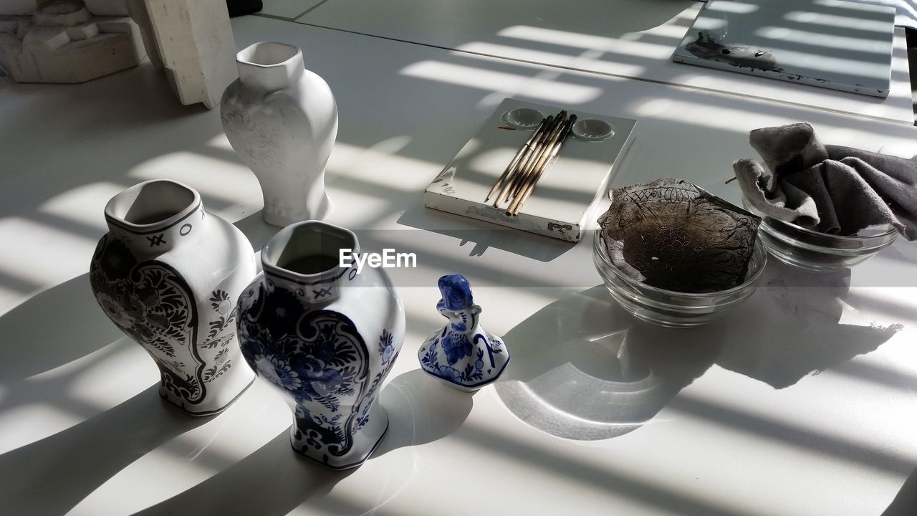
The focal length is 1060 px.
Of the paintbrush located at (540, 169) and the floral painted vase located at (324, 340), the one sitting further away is the paintbrush.
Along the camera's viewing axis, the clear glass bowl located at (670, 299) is eighty-five centimetres out.
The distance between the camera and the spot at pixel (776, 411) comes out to eighty-two centimetres.
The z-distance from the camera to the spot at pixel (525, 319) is ninety-one centimetres.
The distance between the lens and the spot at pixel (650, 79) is one hundred twenty-seven centimetres.
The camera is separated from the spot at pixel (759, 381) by eighty-five centimetres.
